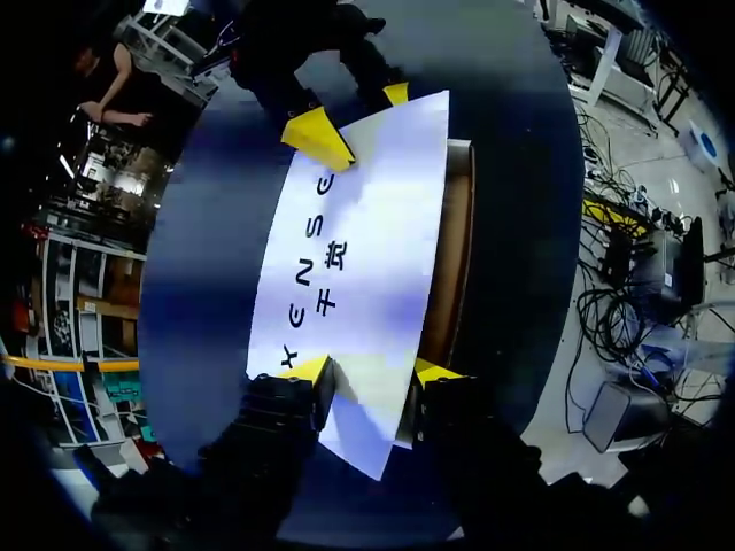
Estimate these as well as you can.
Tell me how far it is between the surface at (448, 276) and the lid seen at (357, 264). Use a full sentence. The actual distance between the surface at (448, 276) and the lid seen at (357, 264) is close to 52 mm.
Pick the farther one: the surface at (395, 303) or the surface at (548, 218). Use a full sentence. Of the pair the surface at (395, 303) and the surface at (548, 218), the one farther out is the surface at (548, 218).
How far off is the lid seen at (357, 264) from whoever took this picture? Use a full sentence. The estimated depth of the lid seen at (357, 264) from the camera is 114 mm.
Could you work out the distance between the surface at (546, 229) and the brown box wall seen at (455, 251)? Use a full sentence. A straight line from the surface at (546, 229) to the brown box wall seen at (455, 251) would be 85 mm long.
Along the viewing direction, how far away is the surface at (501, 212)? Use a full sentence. In this image, the depth of the surface at (501, 212) is roughly 156 mm.
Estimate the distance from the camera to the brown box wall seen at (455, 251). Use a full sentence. In camera coordinates, the brown box wall seen at (455, 251) has a depth of 130 mm.
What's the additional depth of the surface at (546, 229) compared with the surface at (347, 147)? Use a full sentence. Along the optical axis, the surface at (546, 229) is offset behind the surface at (347, 147) by 28 mm.
